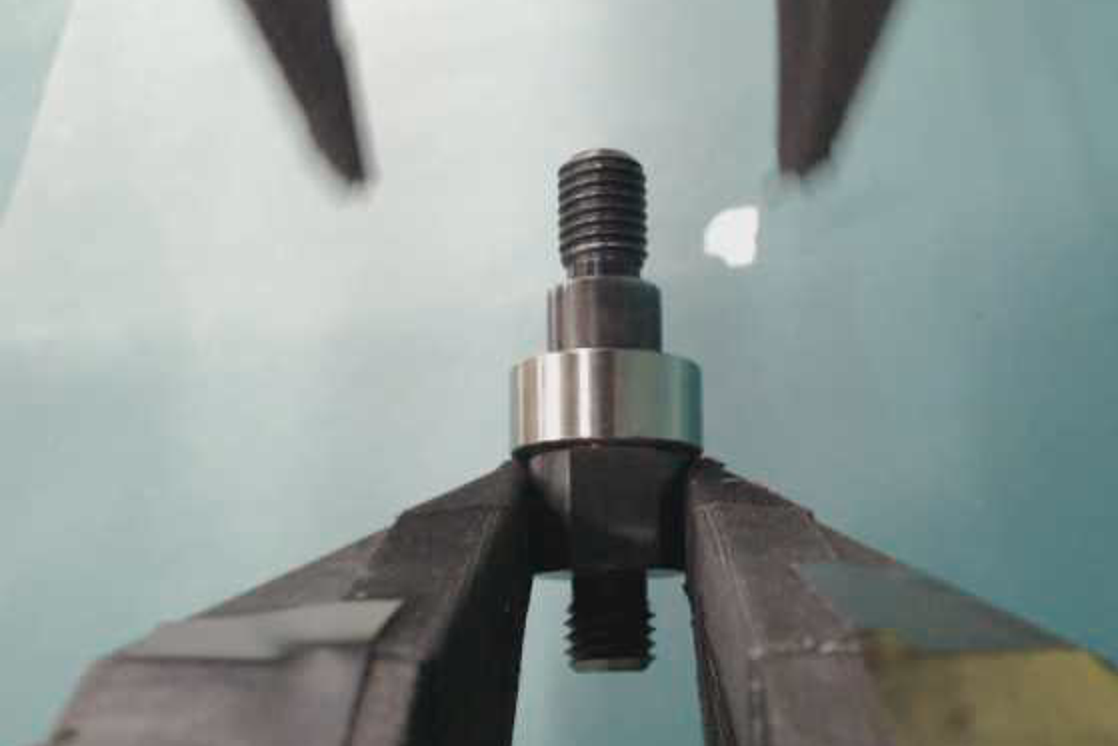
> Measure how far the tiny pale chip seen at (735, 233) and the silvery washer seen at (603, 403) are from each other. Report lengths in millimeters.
around 129 mm
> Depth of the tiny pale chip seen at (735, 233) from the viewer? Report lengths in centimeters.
around 27.5 cm
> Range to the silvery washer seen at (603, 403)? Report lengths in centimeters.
around 15.5 cm
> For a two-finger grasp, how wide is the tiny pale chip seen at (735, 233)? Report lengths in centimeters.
around 1.1 cm
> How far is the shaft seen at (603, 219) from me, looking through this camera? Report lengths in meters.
around 0.162 m
